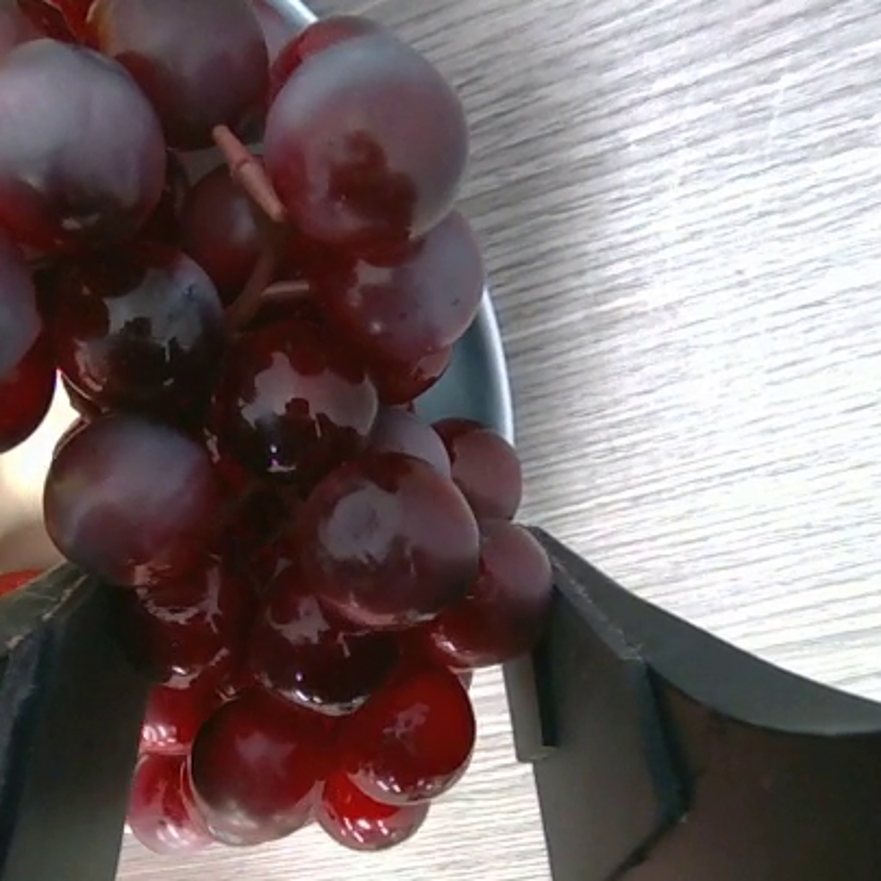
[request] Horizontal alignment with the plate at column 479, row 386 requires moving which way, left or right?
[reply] right
